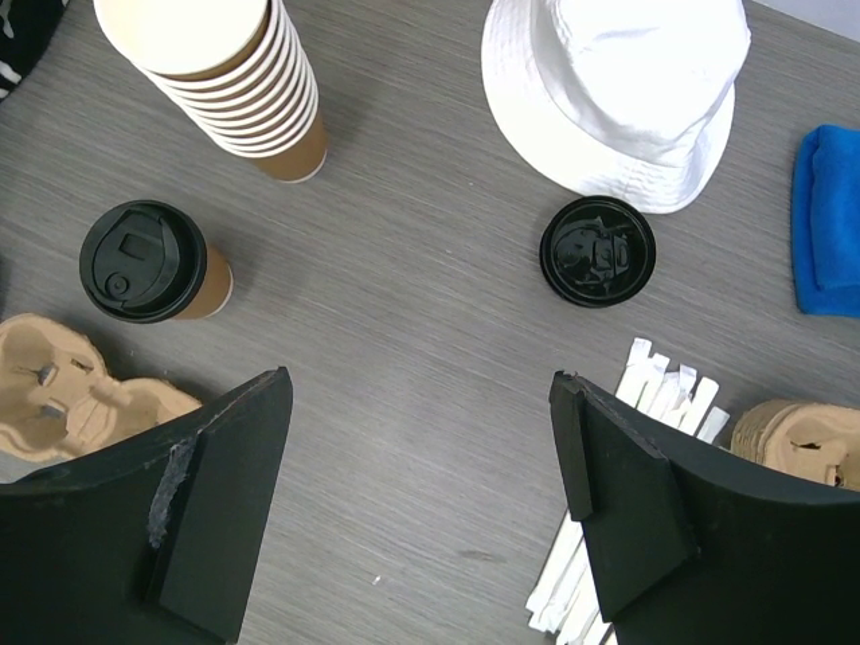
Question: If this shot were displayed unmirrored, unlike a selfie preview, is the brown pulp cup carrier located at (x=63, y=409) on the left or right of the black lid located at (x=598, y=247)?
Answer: left

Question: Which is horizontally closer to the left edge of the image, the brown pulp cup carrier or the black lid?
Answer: the brown pulp cup carrier

